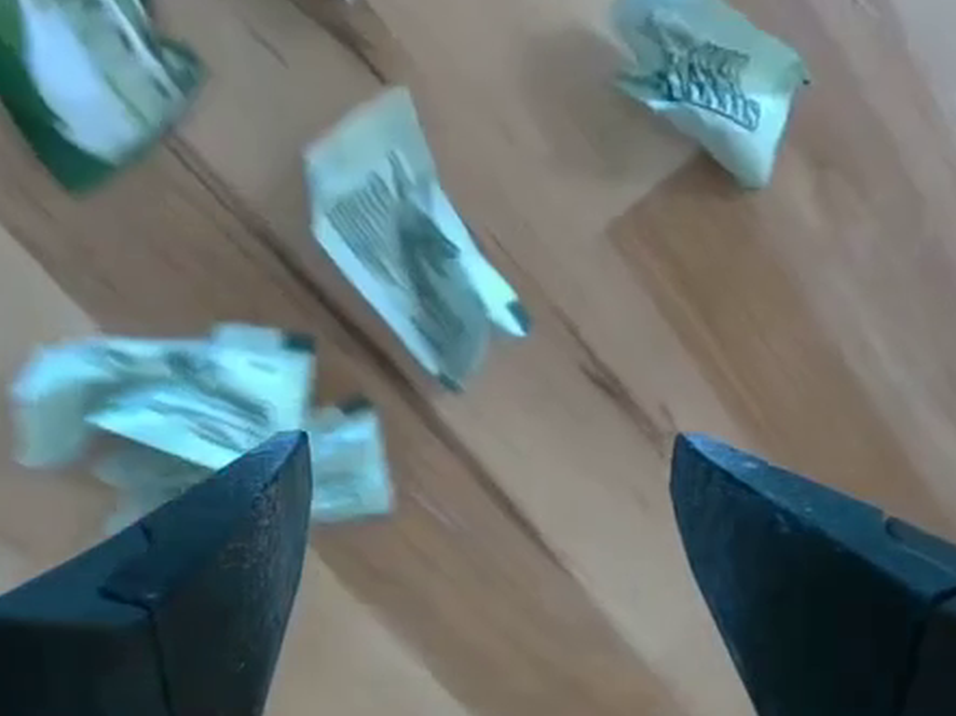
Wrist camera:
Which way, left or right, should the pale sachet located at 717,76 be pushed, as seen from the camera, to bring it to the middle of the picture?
left
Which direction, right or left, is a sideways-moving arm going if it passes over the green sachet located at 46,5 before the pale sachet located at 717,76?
right
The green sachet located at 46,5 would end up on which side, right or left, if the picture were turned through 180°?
right
